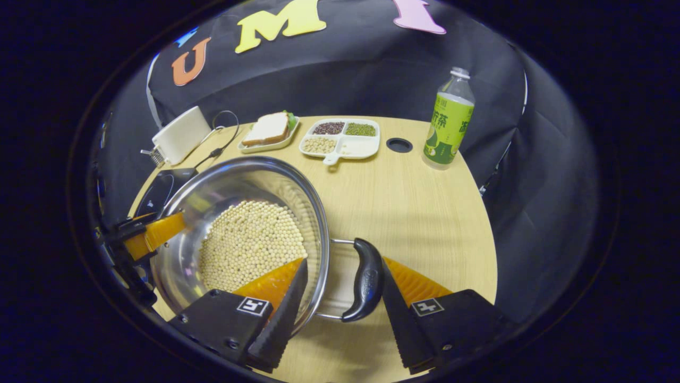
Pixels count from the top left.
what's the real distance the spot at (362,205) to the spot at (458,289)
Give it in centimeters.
Roughly 19.4 centimeters.
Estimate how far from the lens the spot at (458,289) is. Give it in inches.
Roughly 5.8 inches.
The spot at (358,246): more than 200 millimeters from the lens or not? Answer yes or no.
No.
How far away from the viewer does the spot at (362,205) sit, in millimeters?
Roughly 246 millimeters.
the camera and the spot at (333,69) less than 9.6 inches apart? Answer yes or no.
No.
